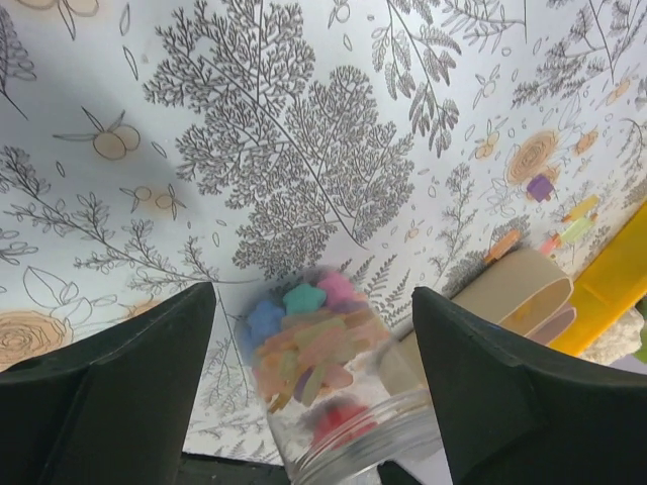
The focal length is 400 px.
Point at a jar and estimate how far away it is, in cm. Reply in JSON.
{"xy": [347, 403], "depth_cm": 18.2}
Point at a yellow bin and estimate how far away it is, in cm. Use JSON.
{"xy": [610, 287], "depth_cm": 46.2}
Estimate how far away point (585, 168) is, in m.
0.305
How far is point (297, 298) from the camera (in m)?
0.224
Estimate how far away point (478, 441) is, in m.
0.090
